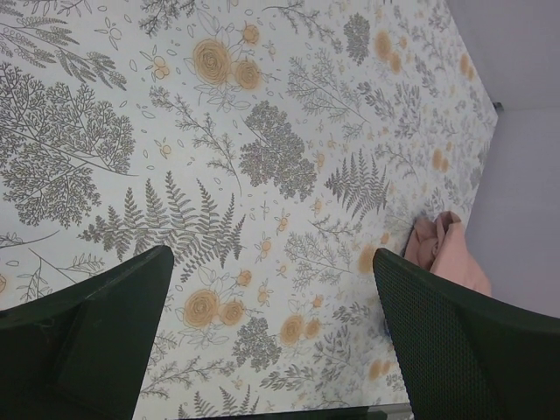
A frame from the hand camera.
Estimate the camera's range to the spot at pixel (x=72, y=154). [meters]
~0.250 m
If I'm looking through this camera, how far away is the spot at pixel (x=167, y=375), in meters?
~0.329 m
Camera-to-spot at pixel (x=431, y=252) range, in meters?
~0.567 m
The spot at pixel (x=68, y=70) — depth, in meters?
~0.241 m
Compare the depth of the spot at pixel (x=341, y=87) and the spot at pixel (x=218, y=219); which is closer to the camera?
the spot at pixel (x=218, y=219)
I'm wondering how far the spot at pixel (x=431, y=252) is from the spot at pixel (x=341, y=87). [meters]
~0.315 m
Please report the distance between the lens and the spot at pixel (x=98, y=355). [meters]
~0.089 m
